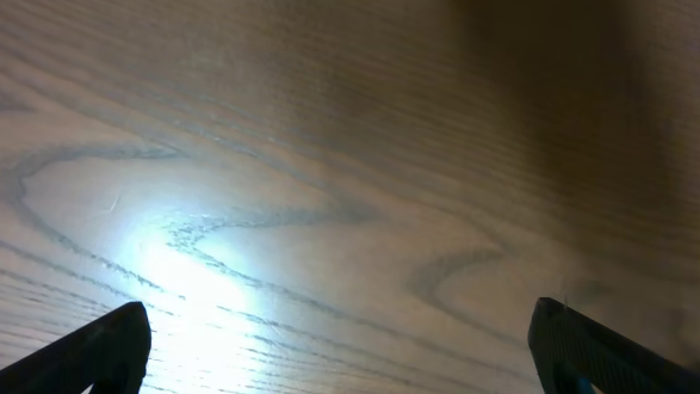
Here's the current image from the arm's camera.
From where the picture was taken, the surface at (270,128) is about 0.21 m away.
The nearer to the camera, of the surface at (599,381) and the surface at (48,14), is the surface at (599,381).
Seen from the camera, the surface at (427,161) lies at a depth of 0.22 m.
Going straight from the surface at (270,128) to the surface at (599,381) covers 0.18 m.
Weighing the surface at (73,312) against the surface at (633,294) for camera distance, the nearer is the surface at (73,312).
